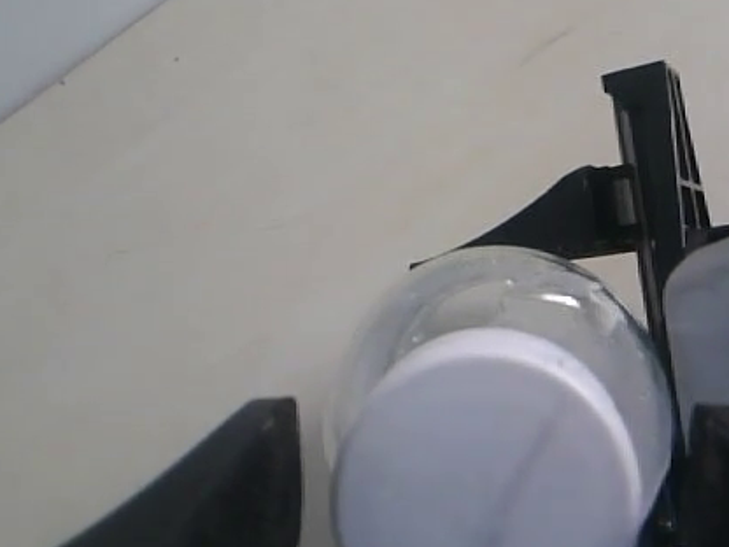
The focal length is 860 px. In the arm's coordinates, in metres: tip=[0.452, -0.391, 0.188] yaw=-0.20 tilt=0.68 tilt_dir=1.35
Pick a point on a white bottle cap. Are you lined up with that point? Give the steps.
White bottle cap: pixel (491, 497)
Spot straight below the gripper: (504, 466)
Error right in the image ≈ -0.002 m
Error up in the image ≈ -0.005 m
Image right, in the arm's axes = (cos(yaw), sin(yaw)) = (cos(-0.20), sin(-0.20)) = (0.980, -0.199)
Image up, in the arm's axes = (-sin(yaw), cos(yaw)) = (0.199, 0.980)
Move = error right × image right + error up × image up = -0.002 × (0.980, -0.199) + (-0.005) × (0.199, 0.980) = (-0.003, -0.005) m
Target = tip + move = (0.452, -0.391) + (-0.003, -0.005) = (0.449, -0.396) m
Distance to move = √((-0.003)² + (-0.005)²) = 0.006 m
Lined up (within 0.02 m)? 0.006 < 0.02, so yes
